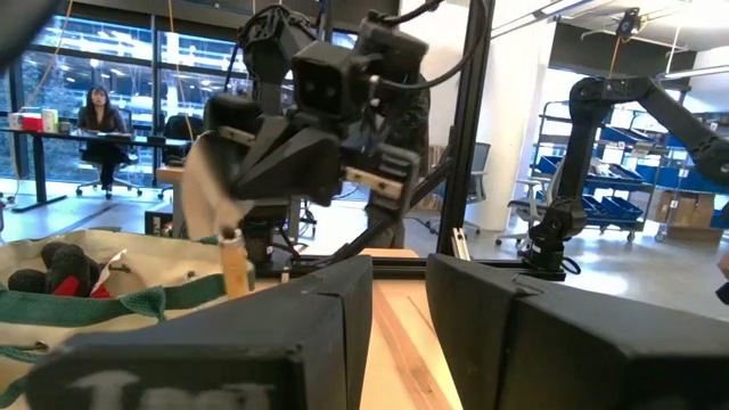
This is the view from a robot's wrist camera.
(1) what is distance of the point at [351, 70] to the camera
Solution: 27.9cm
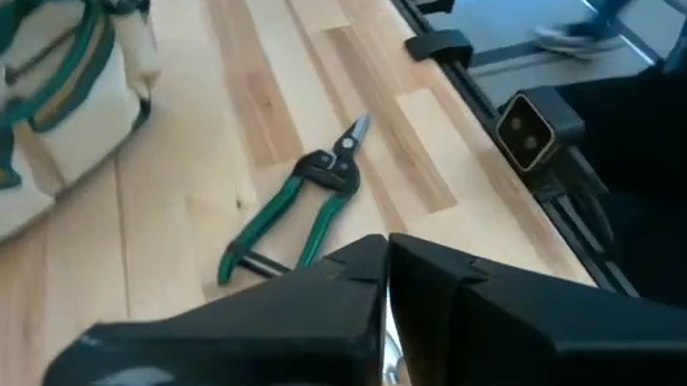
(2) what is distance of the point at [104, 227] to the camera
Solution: 28.1cm
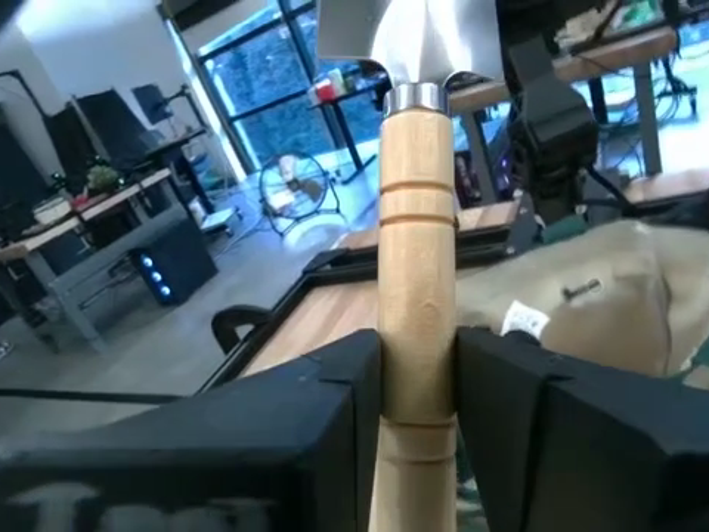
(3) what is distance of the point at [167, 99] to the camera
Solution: 446.8cm
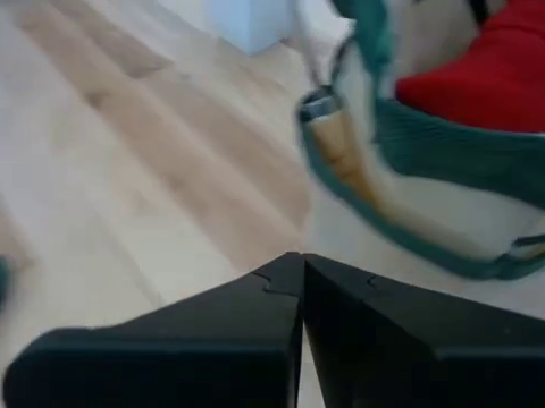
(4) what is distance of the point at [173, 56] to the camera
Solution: 33.9cm
